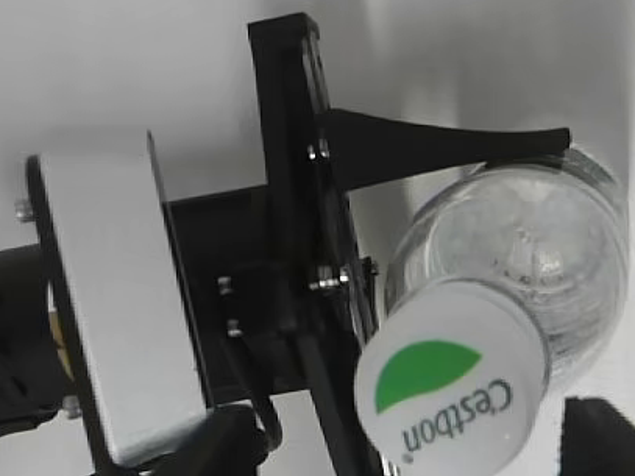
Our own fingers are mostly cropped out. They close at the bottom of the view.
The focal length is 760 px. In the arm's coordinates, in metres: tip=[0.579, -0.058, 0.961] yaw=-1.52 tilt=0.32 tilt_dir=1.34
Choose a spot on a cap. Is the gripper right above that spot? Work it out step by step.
Cap: at (451, 386)
Where the gripper would land: (409, 458)
Offset right in the image: about 0.007 m
Offset up in the image: about 0.014 m
Image right, in the arm's axes = (cos(yaw), sin(yaw)) = (cos(-1.52), sin(-1.52)) = (0.051, -0.999)
Image up, in the arm's axes = (-sin(yaw), cos(yaw)) = (0.999, 0.051)
Move = offset right * image right + offset up * image up = 0.007 * (0.051, -0.999) + 0.014 * (0.999, 0.051) = (0.014, -0.006) m
Goal = tip + move = (0.579, -0.058) + (0.014, -0.006) = (0.593, -0.064) m
Distance to move = sqrt(0.014^2 + (-0.006)^2) = 0.015 m
Lined up (within 0.02 m)? 0.015 < 0.02, so yes
